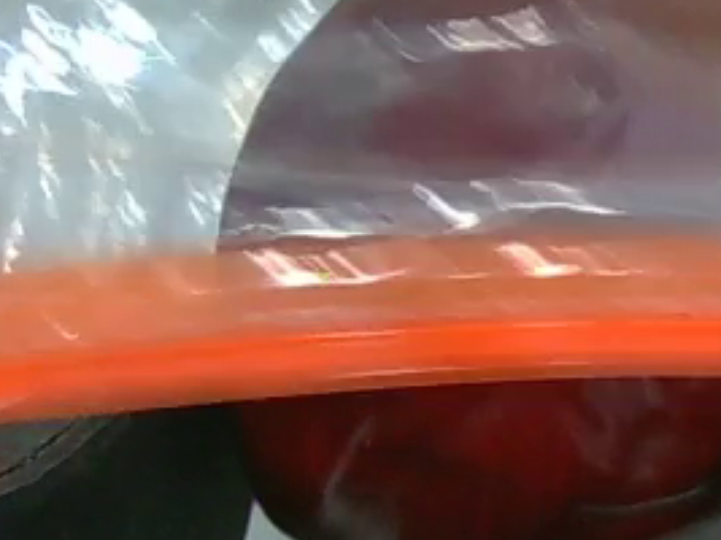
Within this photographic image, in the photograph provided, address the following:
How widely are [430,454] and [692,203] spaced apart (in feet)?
0.138

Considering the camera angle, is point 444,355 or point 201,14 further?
point 201,14

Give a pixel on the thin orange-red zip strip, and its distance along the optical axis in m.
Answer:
(492, 314), 0.108 m

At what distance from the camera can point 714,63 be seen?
0.127 metres

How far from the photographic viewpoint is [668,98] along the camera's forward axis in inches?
4.79

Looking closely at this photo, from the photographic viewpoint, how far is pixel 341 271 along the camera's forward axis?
0.115m

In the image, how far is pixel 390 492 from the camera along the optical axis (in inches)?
4.34

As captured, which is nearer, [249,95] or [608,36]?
[608,36]

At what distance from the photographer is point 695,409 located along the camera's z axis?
0.349 feet

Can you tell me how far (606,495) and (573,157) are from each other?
0.122ft

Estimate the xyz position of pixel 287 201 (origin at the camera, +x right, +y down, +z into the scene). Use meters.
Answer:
(-0.008, -0.008, 0.121)

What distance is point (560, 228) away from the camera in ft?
0.376

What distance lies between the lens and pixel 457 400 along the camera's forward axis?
0.355 ft

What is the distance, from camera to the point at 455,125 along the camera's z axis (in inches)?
4.70

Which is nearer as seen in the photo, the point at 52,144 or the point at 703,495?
the point at 703,495

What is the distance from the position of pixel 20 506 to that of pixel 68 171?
12.3cm

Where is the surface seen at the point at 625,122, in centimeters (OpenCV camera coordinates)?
(3.0, -1.7, 11.9)
